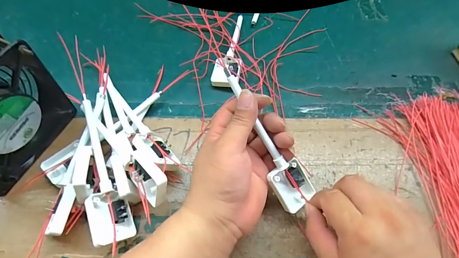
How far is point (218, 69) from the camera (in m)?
0.402
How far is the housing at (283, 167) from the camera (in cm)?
27.2
